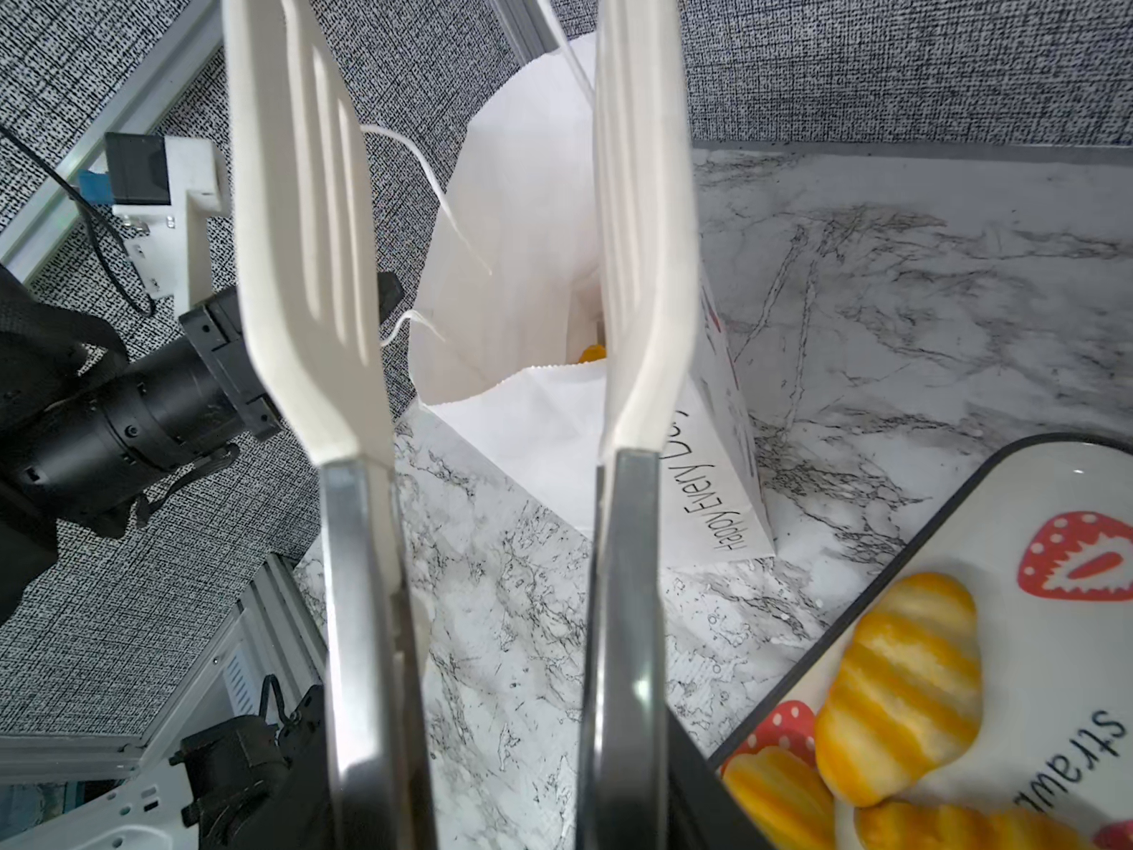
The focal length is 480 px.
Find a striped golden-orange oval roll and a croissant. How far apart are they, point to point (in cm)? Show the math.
Striped golden-orange oval roll: at (896, 724), depth: about 25.9 cm
Croissant: at (901, 831), depth: about 24.7 cm
Offset in the image plane: about 4.5 cm
Depth offset = 25.9 - 24.7 = 1.2 cm
Distance = sqrt(offset in the image plane^2 + depth offset^2) = sqrt(4.5^2 + 1.2^2) = 4.7 cm
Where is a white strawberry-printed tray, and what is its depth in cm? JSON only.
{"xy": [1073, 535], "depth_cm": 27.8}
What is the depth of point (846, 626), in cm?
30.4
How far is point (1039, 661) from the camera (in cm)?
26.5
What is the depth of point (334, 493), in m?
0.06
